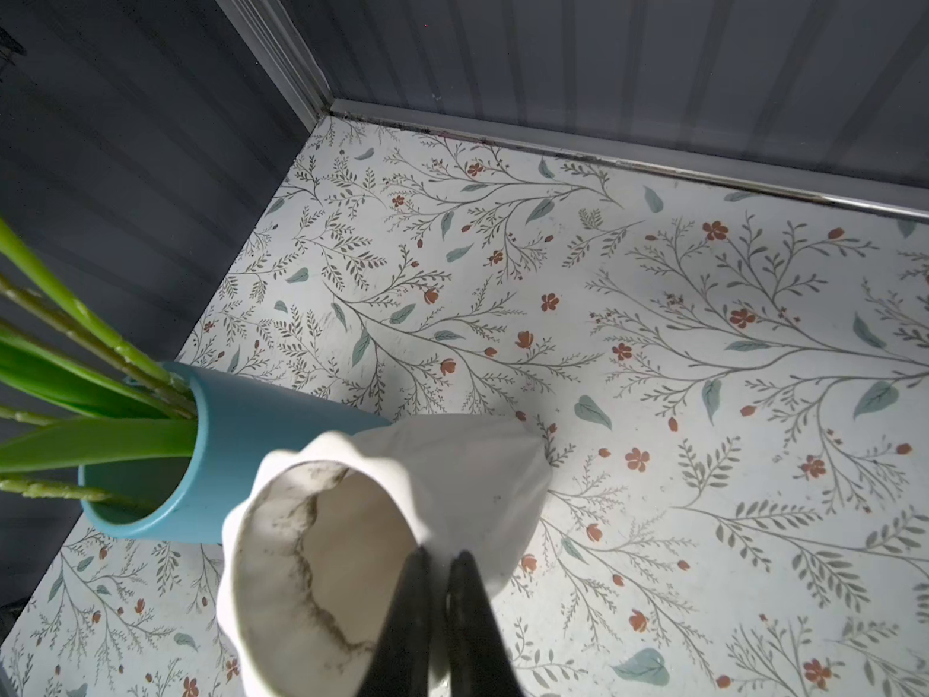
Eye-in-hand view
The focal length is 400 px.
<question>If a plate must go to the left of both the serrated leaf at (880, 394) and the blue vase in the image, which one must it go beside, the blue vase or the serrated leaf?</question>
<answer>the blue vase</answer>
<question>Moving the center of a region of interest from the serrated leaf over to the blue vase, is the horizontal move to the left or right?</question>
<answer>left</answer>
